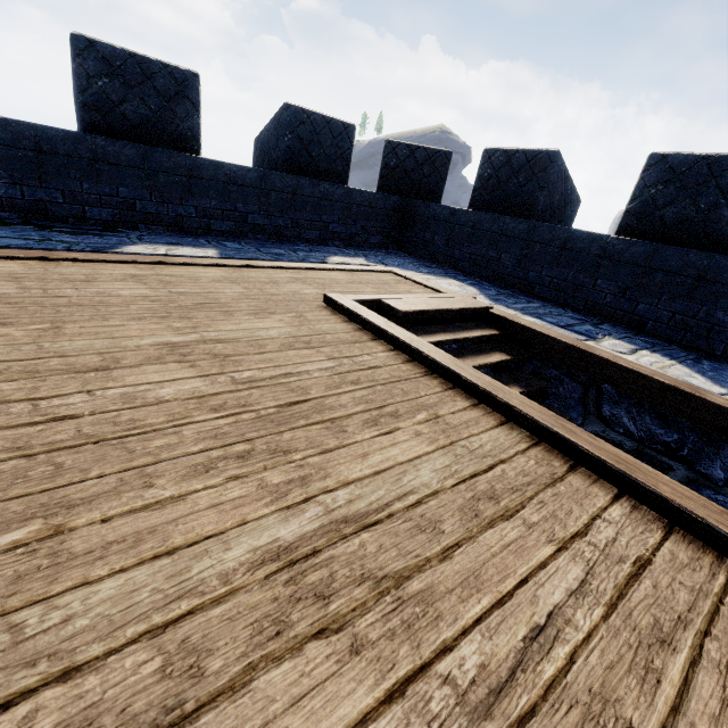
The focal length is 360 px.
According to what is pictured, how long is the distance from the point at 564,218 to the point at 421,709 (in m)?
6.94

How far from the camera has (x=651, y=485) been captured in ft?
4.91

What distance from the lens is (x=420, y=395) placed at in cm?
206

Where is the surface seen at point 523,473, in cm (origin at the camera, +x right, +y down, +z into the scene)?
(68, 47, 156)

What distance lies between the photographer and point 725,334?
3.88 metres

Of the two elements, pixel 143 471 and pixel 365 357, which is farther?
pixel 365 357

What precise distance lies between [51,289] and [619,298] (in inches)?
227

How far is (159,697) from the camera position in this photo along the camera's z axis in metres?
0.71

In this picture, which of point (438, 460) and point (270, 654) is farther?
point (438, 460)

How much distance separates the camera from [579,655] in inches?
36.5

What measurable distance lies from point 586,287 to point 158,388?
5206mm

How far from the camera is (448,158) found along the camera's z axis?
7.15 metres

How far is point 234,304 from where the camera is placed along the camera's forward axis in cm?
288

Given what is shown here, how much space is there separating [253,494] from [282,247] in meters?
5.02

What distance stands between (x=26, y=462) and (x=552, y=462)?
2.01m

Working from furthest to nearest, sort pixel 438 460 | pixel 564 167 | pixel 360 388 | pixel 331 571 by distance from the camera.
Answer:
pixel 564 167
pixel 360 388
pixel 438 460
pixel 331 571

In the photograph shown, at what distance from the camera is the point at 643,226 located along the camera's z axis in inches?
179

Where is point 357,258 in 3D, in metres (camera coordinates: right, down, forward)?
(-0.10, -1.70, 5.88)

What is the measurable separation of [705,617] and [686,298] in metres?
4.23

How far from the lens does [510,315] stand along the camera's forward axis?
157 inches

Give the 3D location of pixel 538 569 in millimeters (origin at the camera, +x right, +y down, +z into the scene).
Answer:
(549, 646, 1146)

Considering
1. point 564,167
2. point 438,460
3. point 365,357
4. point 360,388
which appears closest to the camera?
point 438,460
